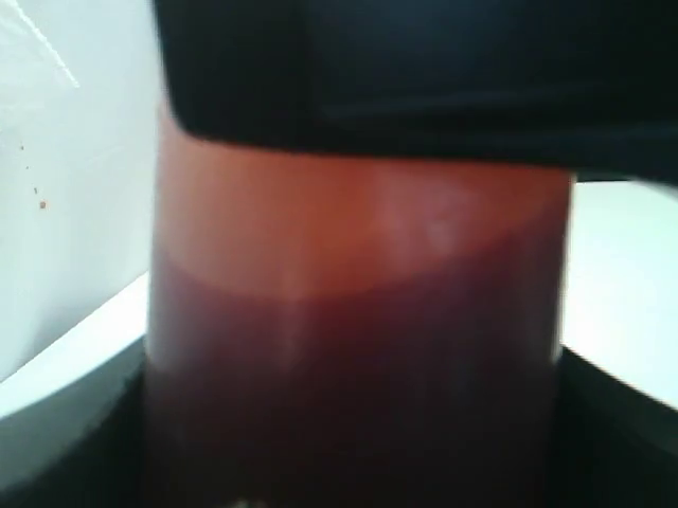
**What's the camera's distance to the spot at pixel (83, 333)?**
approx. 22.9 inches

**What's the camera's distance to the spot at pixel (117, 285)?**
approx. 25.5 inches

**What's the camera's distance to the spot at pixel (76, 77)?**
approx. 22.9 inches

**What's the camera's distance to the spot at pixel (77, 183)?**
approx. 23.5 inches

